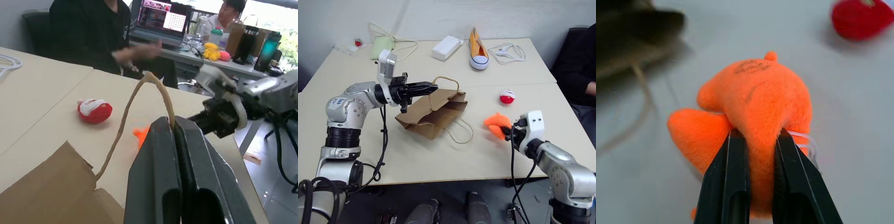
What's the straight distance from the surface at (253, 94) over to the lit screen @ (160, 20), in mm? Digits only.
1016
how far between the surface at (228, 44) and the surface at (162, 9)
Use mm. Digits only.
419
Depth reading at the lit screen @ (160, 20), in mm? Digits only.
1204
